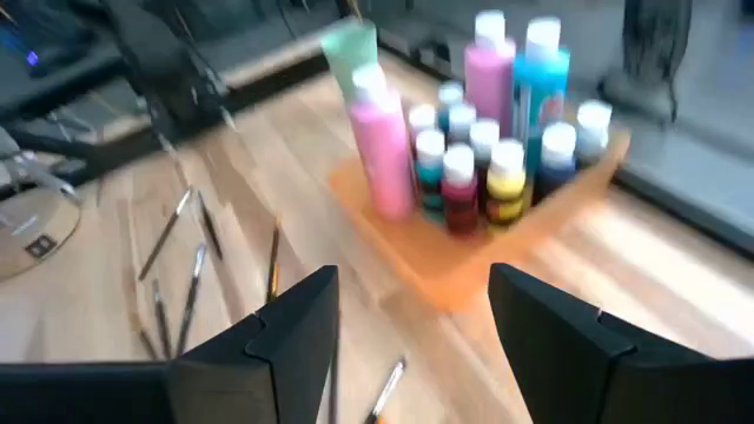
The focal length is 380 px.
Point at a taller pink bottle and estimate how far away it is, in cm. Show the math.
Location: (490, 52)
Edges: (464, 72), (511, 74)
Size in pixels = √((511 - 464)² + (74 - 72)²) = 47 px
Actual size ≈ 4.6 cm
Distance = focal length × actual size / size in pixels = 380 × 4.6 / 47 = 37.2 cm
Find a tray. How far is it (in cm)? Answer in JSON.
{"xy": [441, 263], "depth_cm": 38.2}
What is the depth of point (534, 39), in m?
0.33
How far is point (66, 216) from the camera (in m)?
0.52
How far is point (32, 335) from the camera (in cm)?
41.5
